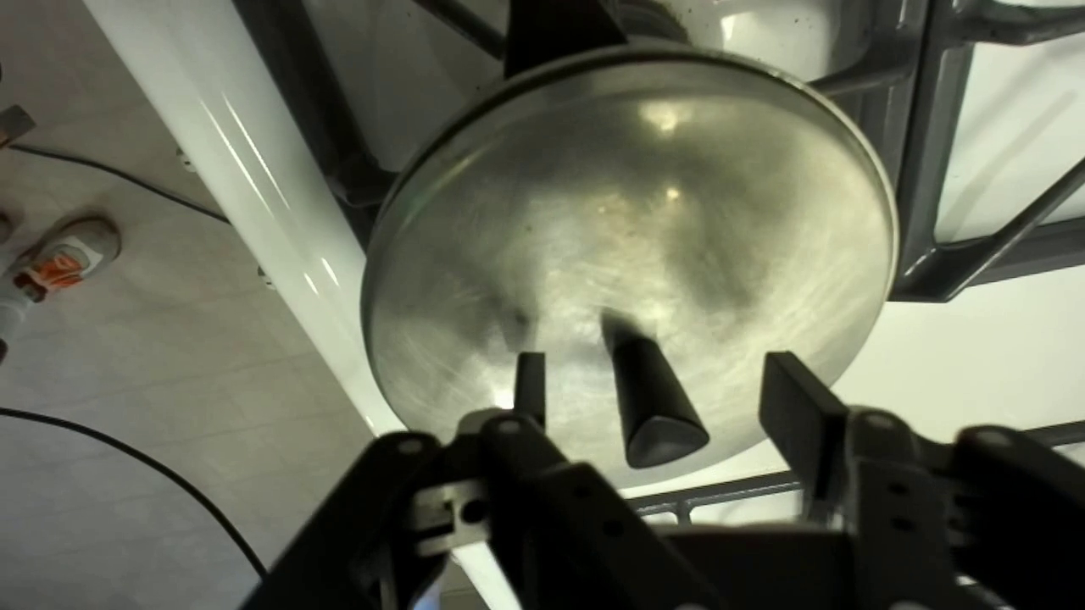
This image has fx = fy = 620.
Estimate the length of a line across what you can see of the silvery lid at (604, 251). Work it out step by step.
Actual size ≈ 13.7 cm
Edges: (391, 190), (872, 328)
Apparent size = √((872 - 391)² + (328 - 190)²) = 500 px
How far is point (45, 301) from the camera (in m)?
1.46
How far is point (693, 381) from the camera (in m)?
0.18
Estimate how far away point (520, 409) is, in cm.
13.4
